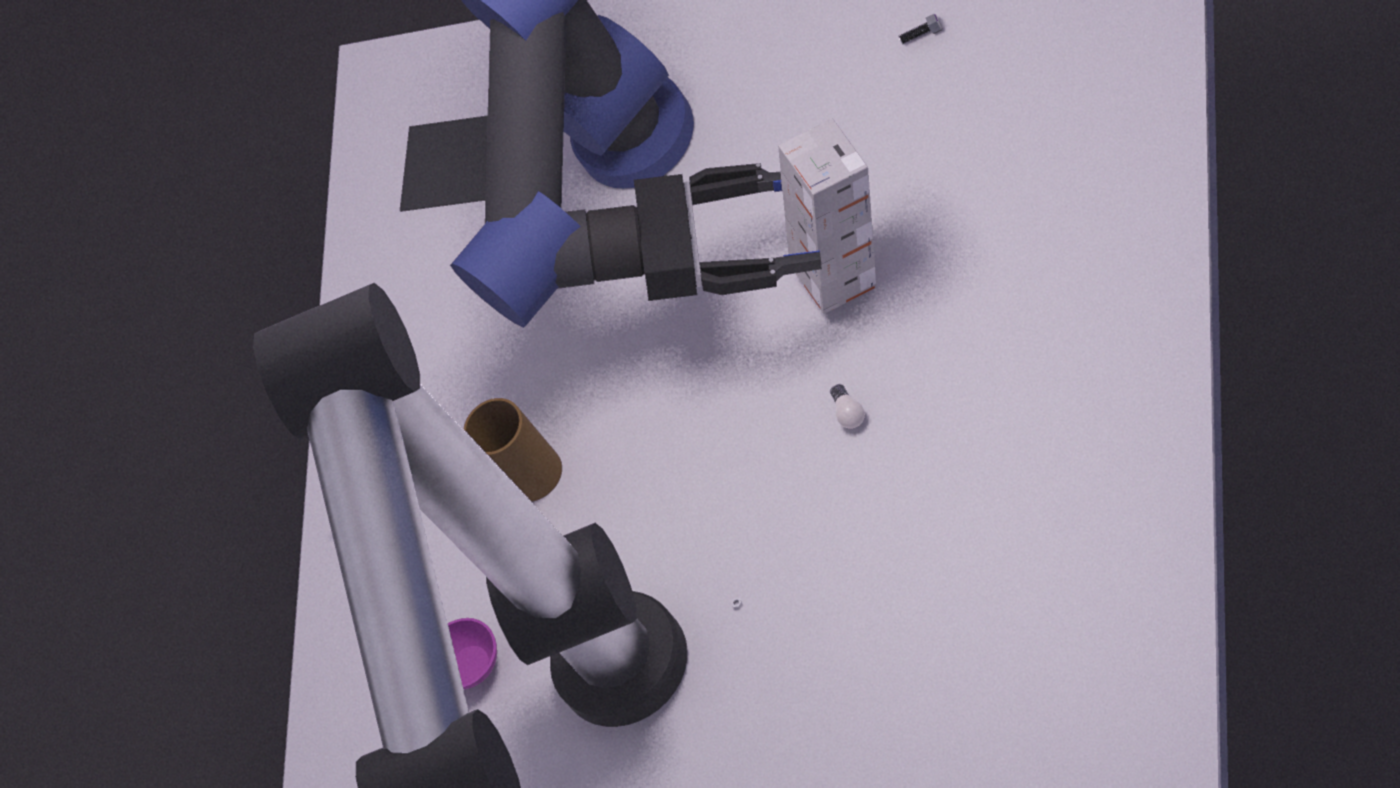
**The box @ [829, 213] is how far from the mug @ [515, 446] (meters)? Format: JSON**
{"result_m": 0.41}

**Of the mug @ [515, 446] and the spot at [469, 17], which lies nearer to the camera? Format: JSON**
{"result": "mug @ [515, 446]"}

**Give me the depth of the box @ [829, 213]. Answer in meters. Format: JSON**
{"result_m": 5.26}

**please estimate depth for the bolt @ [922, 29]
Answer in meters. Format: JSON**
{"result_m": 5.53}

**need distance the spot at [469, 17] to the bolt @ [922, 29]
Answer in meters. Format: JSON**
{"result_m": 1.20}

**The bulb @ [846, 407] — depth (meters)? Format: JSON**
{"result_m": 5.32}

